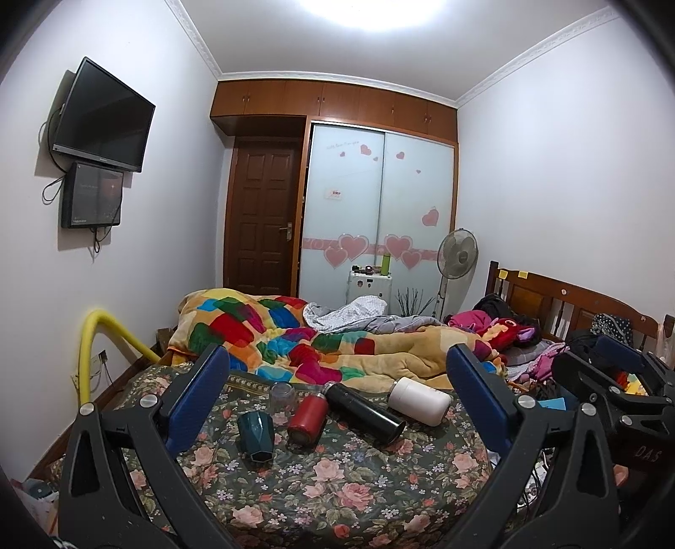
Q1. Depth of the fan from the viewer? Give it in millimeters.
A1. 1945 mm.

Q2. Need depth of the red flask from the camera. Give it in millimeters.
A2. 454 mm.

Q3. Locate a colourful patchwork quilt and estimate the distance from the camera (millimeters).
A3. (295, 338), 1066 mm

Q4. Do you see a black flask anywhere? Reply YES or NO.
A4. YES.

